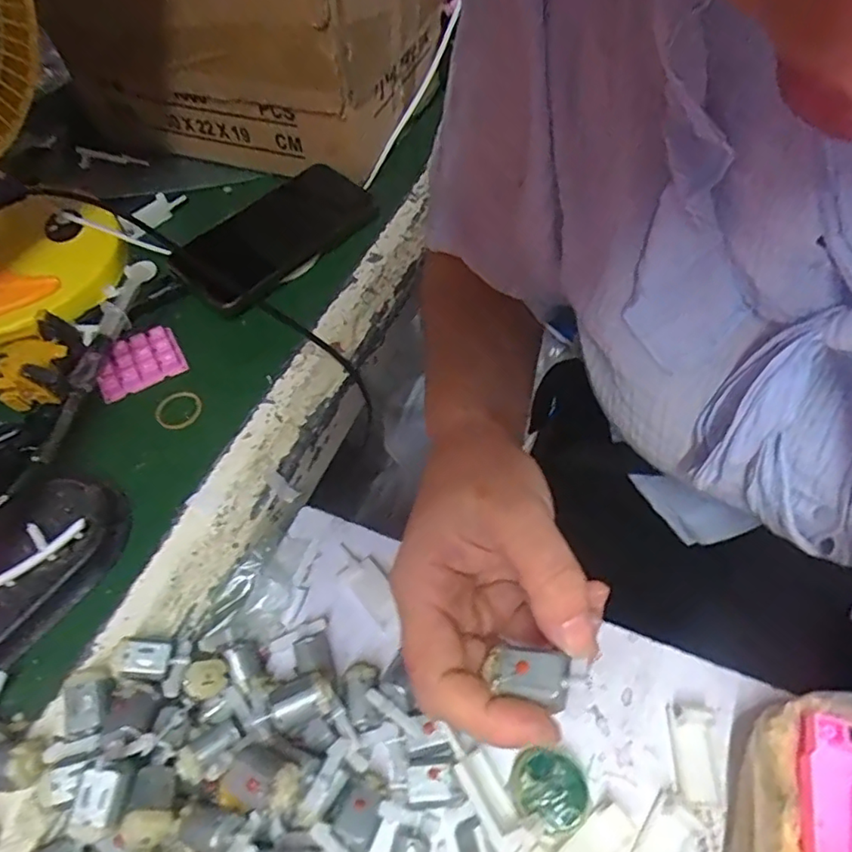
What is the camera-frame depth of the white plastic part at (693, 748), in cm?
27.0
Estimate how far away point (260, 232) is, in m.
0.467
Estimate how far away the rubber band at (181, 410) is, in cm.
39.8
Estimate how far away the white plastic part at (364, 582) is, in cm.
32.3
